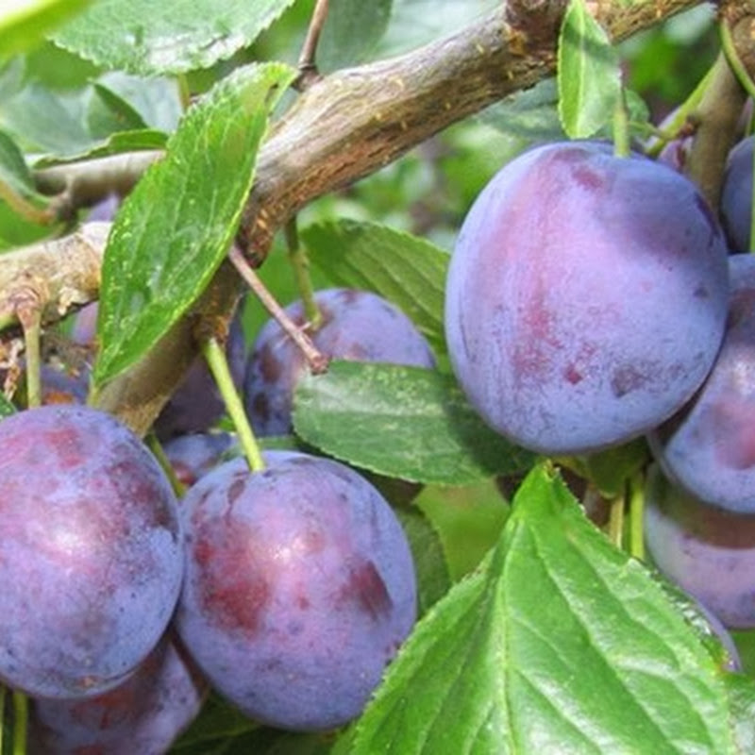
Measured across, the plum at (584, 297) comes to 41 millimeters.
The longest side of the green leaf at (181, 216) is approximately 53 millimeters.
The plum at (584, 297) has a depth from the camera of 327 millimeters.
